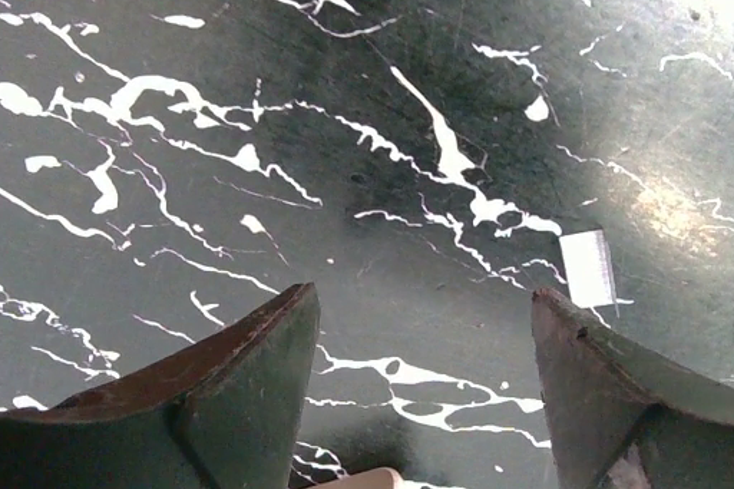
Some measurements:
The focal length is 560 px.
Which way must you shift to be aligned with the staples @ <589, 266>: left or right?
right
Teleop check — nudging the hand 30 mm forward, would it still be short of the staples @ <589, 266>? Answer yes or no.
no
